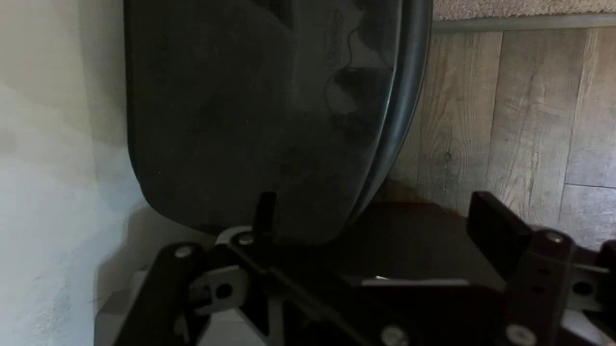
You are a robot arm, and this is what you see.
Q: What's the camera depth reading for the point at (251, 257)?
a: 4.2 inches b: 2.2 inches
A: a
Q: Report the depth value at the point at (263, 88).
a: 22.5 inches b: 12.8 inches c: 7.2 inches
A: b
Q: Between the point at (56, 241) and the point at (262, 104), which is at greater depth?
a: the point at (262, 104) b: the point at (56, 241)
A: b
Q: Tell me how far into the scene the point at (501, 47) sits, measured from the camera.
a: 71.0 inches b: 32.9 inches
A: b
